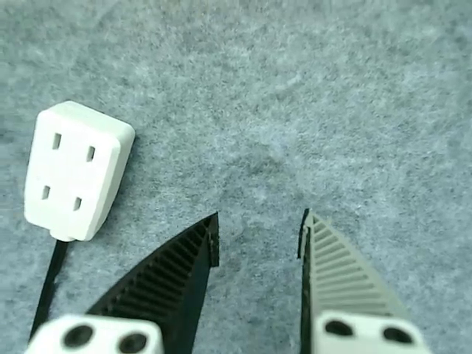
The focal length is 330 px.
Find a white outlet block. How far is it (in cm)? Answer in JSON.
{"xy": [72, 169], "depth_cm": 12.2}
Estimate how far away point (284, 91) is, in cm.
13.4
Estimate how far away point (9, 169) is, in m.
0.143
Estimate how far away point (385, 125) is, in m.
0.139
